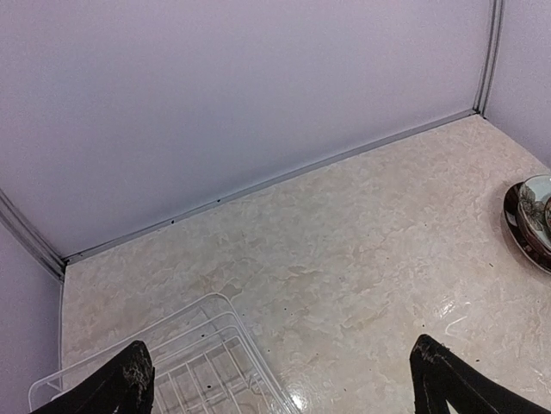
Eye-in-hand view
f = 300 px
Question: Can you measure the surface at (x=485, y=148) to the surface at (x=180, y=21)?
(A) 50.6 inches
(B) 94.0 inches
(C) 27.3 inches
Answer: C

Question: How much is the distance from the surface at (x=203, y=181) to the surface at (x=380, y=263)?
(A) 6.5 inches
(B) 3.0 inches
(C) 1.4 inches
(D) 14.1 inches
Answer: D

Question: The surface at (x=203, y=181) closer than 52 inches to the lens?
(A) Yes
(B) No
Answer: A

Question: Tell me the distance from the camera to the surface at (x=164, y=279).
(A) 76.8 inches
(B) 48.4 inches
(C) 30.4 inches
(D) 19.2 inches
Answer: D

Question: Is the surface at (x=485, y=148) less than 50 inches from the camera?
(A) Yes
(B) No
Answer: A

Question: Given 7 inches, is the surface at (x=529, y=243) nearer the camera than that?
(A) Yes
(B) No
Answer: B

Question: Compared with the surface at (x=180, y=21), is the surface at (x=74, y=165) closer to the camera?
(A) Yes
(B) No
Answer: B

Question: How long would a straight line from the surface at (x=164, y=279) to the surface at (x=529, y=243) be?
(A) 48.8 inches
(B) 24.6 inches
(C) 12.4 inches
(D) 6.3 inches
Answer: B

